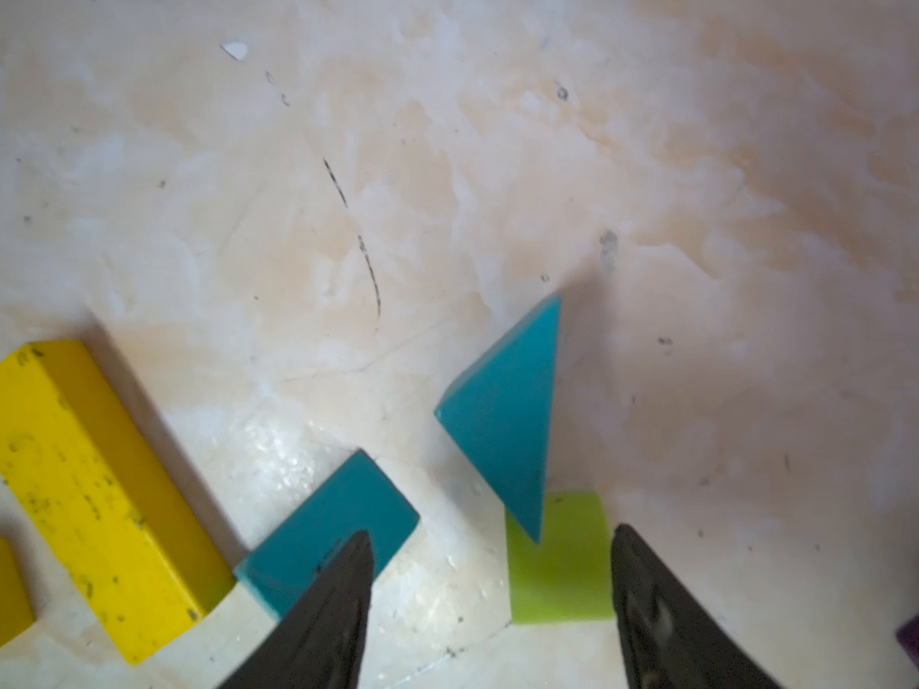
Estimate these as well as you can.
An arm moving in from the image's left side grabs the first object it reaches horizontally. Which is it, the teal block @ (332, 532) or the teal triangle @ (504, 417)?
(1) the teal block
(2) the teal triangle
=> 1
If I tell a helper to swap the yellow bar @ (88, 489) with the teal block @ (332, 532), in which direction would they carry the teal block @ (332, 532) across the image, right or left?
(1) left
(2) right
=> 1
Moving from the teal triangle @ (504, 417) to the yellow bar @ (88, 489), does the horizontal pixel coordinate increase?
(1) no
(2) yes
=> 1
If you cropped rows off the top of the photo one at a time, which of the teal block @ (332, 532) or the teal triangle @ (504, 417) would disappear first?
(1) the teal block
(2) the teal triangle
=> 2
